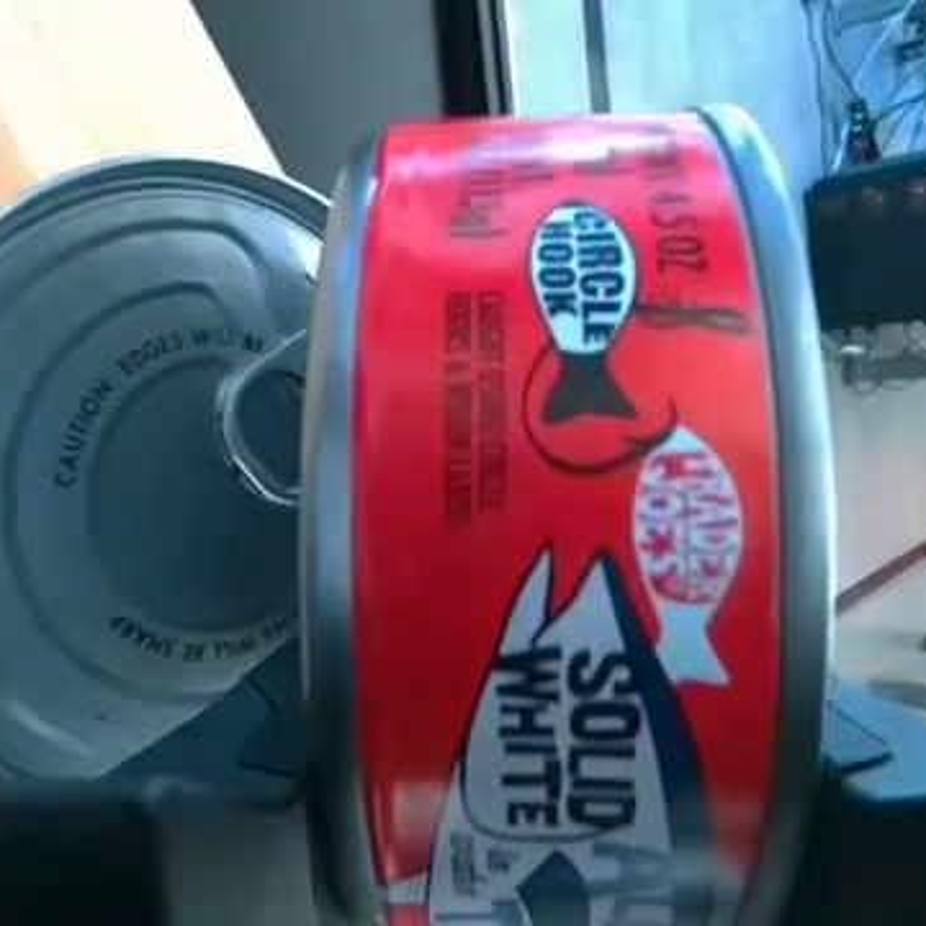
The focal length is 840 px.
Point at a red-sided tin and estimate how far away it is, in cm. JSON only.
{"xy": [569, 523], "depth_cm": 5.9}
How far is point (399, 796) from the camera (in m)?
0.061
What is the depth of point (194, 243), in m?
0.102
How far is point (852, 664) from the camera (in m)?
2.898
